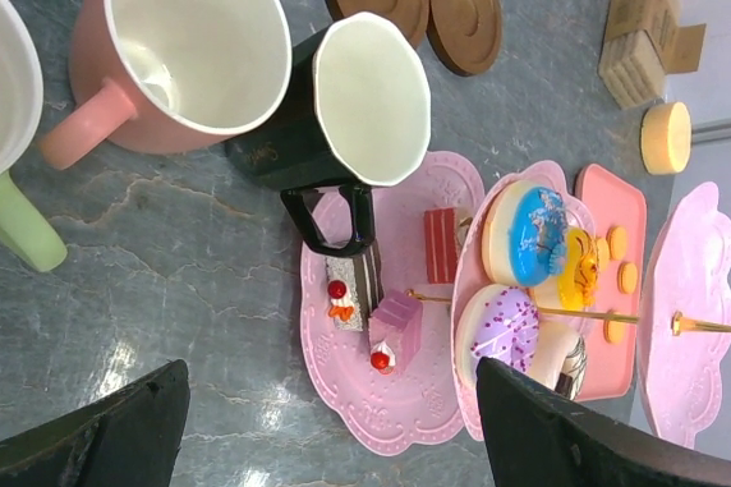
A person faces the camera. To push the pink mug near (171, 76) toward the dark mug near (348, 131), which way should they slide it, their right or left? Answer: left
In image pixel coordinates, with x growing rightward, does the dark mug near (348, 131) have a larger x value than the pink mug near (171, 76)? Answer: yes
